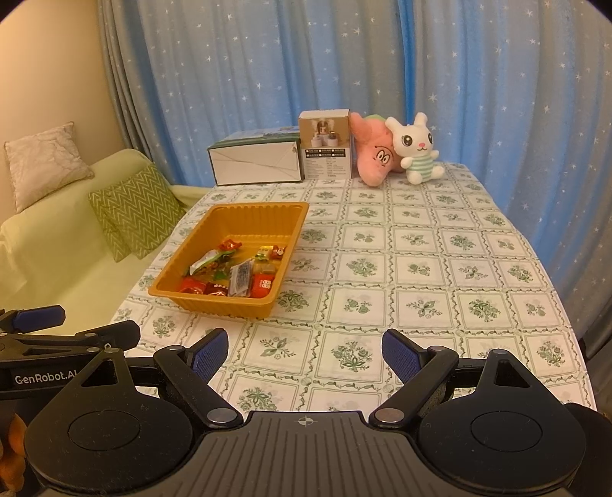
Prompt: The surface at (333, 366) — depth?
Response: 35.0 cm.

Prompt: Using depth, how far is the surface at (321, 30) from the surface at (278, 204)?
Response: 71.1 cm.

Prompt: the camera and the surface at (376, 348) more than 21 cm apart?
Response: Yes.

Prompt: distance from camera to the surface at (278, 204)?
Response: 56.9 cm.

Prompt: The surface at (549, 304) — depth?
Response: 35.1 cm.

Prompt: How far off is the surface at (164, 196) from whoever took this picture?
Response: 131.5 cm.

